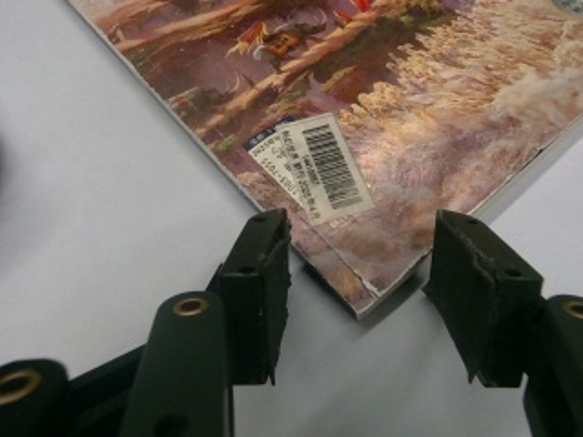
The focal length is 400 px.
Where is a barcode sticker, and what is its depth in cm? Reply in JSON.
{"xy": [323, 166], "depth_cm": 11.3}
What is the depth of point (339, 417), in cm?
9.4
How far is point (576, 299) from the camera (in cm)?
6.5
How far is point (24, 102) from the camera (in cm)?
14.9
